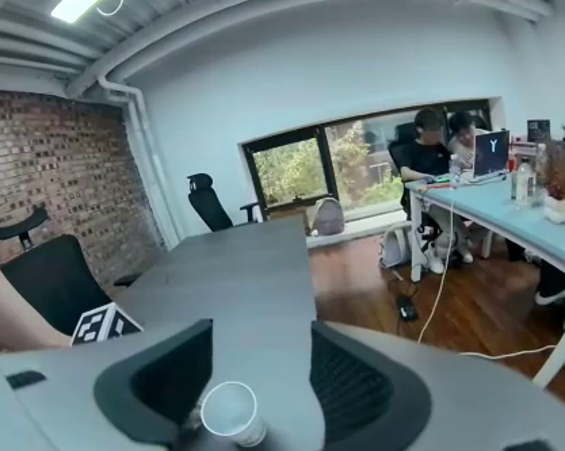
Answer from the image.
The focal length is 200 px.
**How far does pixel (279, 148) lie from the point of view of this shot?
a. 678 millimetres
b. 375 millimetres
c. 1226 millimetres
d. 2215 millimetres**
d

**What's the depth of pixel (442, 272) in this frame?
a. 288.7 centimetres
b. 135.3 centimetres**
b

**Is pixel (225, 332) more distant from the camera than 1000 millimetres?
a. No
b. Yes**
a

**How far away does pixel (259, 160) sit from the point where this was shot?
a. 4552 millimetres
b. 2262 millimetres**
b

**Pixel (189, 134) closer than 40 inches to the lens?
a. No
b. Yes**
a

